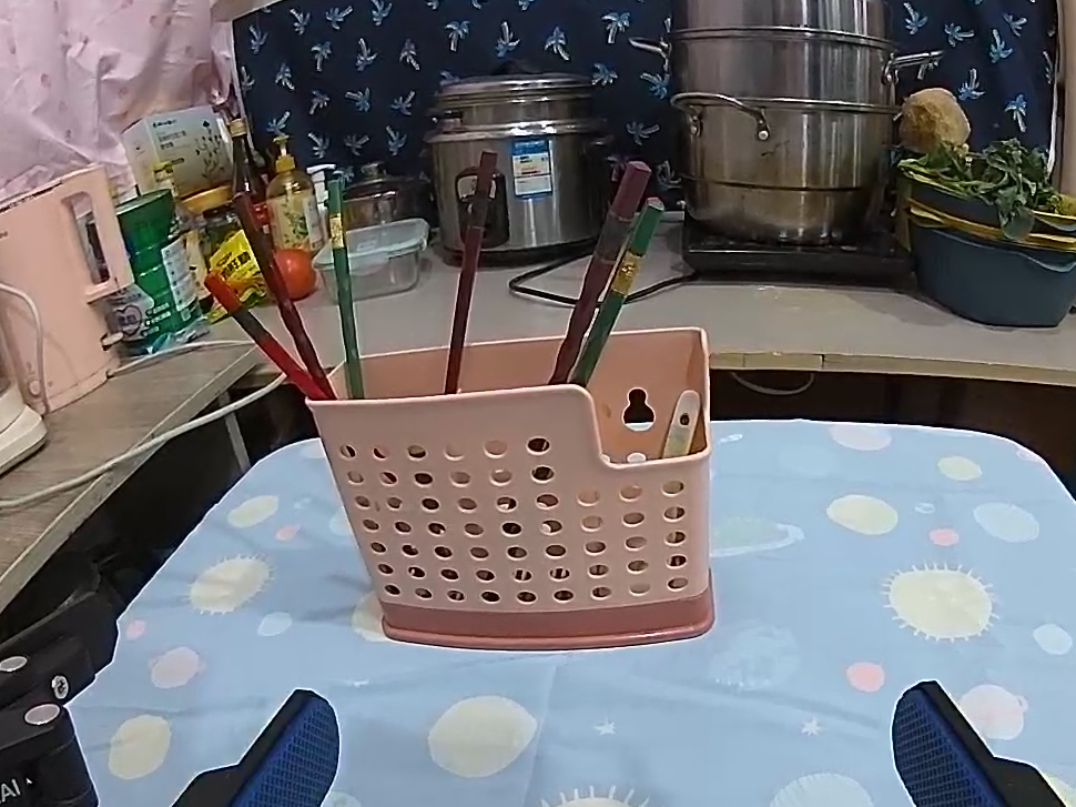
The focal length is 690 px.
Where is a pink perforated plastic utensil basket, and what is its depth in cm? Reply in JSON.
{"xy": [499, 527], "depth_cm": 31.9}
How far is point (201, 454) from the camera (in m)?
0.65
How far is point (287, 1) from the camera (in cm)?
88.3
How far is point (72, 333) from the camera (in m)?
0.56
